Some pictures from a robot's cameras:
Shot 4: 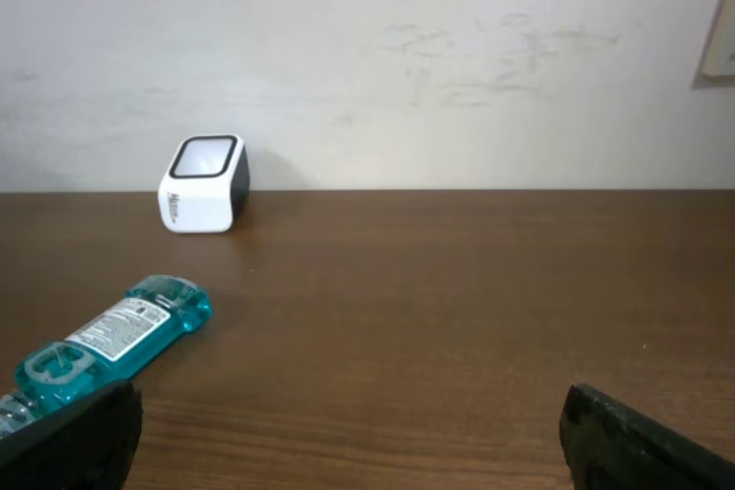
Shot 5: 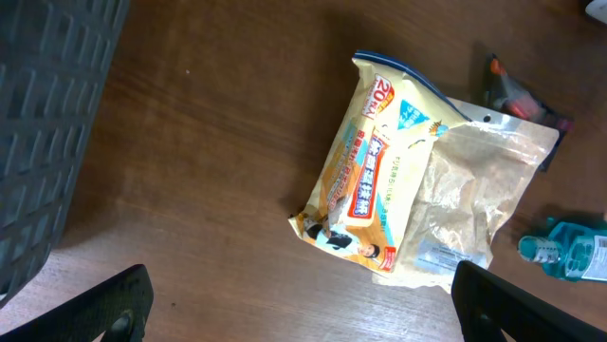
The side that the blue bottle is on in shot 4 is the left.
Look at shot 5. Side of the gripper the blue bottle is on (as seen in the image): right
